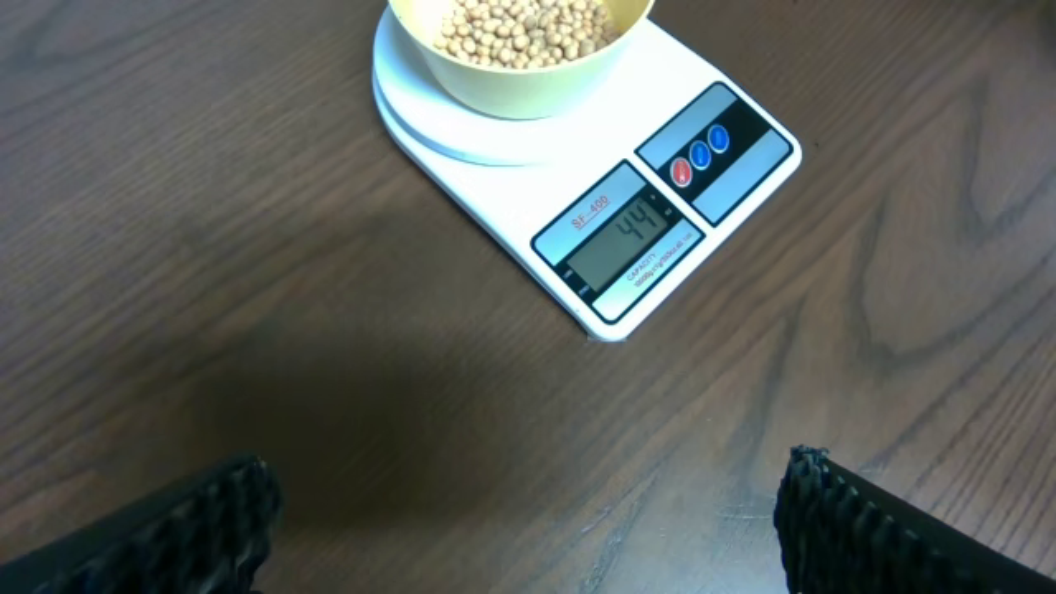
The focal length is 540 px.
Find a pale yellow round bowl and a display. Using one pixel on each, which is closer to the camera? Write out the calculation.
Pale yellow round bowl: pixel (507, 93), depth ≈ 22.4 cm
Display: pixel (606, 254), depth ≈ 24.9 cm
Comparison: 22.4 < 24.9
Closer to the camera: pale yellow round bowl
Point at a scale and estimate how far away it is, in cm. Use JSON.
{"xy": [611, 188], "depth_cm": 25.9}
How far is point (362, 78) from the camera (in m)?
0.312
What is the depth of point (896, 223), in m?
0.275
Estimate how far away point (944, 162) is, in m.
0.288
